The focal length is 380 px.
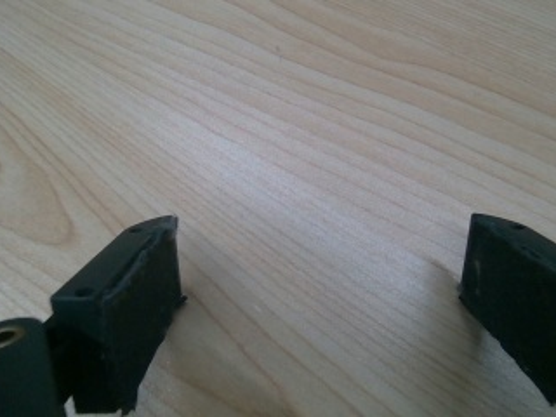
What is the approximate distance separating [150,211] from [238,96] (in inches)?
2.20

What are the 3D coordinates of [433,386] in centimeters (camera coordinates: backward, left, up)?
(-9.6, -4.0, -4.6)

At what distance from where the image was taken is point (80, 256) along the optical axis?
0.115m

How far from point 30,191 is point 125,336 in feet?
0.285

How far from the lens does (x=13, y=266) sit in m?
0.114

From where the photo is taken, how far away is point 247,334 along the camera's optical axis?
0.339 ft

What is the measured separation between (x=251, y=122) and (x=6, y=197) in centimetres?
8.5

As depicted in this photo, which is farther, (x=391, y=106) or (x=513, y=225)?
(x=391, y=106)

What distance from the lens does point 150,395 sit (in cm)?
9.7

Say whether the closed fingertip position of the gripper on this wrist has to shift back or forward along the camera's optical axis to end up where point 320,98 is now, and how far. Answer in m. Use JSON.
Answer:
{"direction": "forward", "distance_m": 0.032}

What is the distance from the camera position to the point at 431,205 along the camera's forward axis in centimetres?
12.1

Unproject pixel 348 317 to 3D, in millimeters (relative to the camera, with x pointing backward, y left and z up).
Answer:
(-105, -20, -30)

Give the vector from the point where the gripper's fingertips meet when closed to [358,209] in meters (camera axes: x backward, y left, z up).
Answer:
(-0.009, -0.014, 0.006)

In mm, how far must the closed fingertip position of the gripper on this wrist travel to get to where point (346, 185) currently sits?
22

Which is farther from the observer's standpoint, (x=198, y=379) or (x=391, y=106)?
(x=391, y=106)

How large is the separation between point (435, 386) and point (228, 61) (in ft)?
0.445

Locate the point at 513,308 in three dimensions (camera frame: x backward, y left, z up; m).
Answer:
(-0.072, -0.046, -0.020)

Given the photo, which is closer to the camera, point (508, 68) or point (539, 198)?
point (539, 198)

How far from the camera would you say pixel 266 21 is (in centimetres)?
16.7

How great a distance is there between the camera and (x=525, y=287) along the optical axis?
69 mm

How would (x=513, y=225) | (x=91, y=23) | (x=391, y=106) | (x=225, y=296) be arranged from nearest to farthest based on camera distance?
(x=513, y=225) → (x=225, y=296) → (x=391, y=106) → (x=91, y=23)

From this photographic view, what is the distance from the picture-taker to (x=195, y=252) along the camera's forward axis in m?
0.115

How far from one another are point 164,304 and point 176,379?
0.029 metres

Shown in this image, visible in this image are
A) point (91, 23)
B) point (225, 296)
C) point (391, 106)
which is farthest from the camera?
point (91, 23)

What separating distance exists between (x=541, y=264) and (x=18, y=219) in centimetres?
14.1

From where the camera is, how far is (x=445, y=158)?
130mm

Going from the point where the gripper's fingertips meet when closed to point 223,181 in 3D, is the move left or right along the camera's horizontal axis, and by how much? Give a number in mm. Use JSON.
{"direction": "left", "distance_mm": 30}
